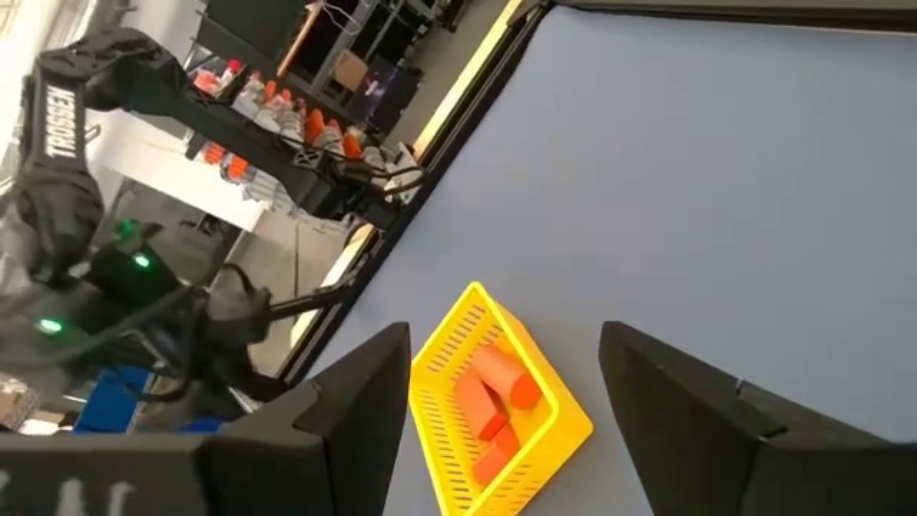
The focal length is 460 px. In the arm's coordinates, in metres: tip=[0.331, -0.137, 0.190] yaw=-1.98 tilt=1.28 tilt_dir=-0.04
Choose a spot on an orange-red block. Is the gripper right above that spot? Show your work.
Orange-red block: pixel (479, 402)
Where the gripper would land: (829, 499)
Error right in the image: about -0.195 m
Error up in the image: about 0.107 m
Image right, in the arm's axes = (cos(yaw), sin(yaw)) = (cos(-1.98), sin(-1.98)) = (-0.398, -0.917)
Image up, in the arm's axes = (-sin(yaw), cos(yaw)) = (0.917, -0.398)
Move = error right * image right + error up * image up = -0.195 * (-0.398, -0.917) + 0.107 * (0.917, -0.398) = (0.176, 0.136) m
Target = tip + move = (0.331, -0.137) + (0.176, 0.136) = (0.507, -0.001) m
Distance to move = sqrt(0.176^2 + 0.136^2) = 0.222 m
Lined up (within 0.02 m)? 0.222 >= 0.02, so no
